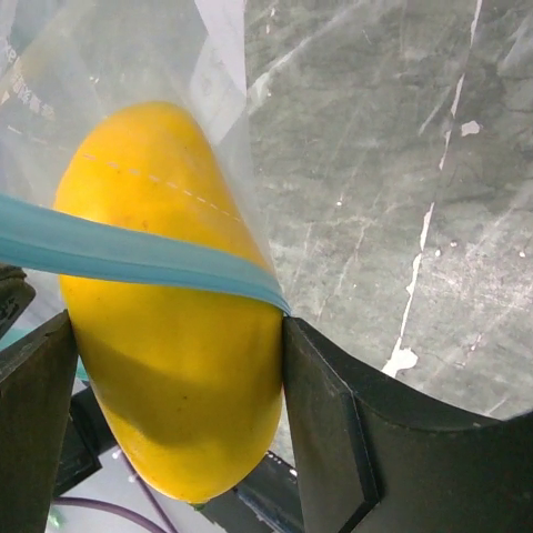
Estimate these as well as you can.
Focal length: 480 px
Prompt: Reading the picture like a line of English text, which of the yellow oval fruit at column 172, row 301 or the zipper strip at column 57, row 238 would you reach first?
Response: the zipper strip

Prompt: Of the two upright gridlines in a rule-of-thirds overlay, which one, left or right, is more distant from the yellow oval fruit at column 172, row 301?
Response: right

